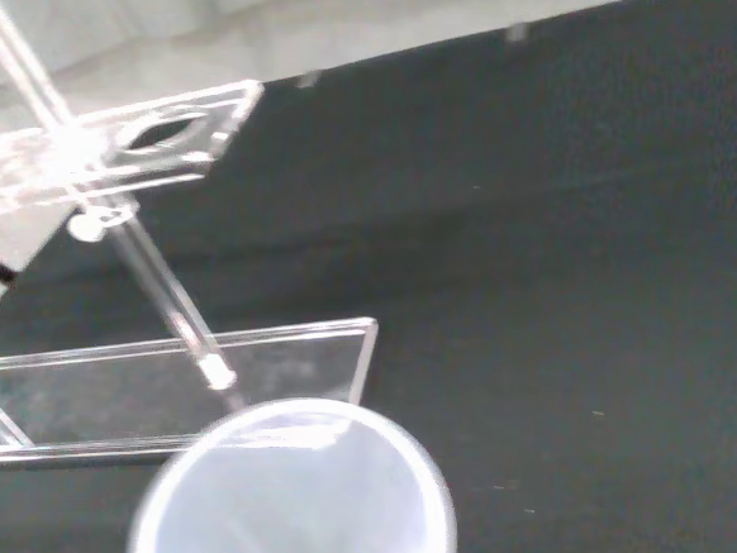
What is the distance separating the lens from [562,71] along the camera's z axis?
72.8 cm

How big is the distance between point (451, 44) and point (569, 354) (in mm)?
515

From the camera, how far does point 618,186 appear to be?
1.833 feet

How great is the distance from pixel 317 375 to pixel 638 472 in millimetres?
206

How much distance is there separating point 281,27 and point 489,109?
311 mm

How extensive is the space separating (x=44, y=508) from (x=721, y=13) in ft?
2.299

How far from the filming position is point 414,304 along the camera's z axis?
20.56 inches

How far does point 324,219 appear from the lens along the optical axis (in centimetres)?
64.5

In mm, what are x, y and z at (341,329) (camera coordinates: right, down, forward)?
(-18, 36, 523)

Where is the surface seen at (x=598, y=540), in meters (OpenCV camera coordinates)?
(0.104, 0.120, 0.350)

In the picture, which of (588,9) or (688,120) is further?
(588,9)

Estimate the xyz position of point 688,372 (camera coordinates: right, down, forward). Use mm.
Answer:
(169, 51, 410)

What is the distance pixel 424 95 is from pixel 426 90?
13mm

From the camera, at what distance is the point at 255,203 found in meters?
0.705

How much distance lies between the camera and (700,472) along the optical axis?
36.2 cm

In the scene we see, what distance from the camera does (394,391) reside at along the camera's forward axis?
46.3cm

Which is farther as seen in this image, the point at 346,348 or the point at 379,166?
the point at 379,166

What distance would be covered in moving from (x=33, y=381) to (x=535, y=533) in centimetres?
39.4

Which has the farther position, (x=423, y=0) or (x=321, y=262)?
(x=423, y=0)

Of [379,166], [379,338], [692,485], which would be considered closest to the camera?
[692,485]

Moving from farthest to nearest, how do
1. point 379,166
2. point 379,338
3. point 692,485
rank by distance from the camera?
point 379,166
point 379,338
point 692,485

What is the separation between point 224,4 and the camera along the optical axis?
88.1 centimetres

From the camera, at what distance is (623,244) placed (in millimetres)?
506
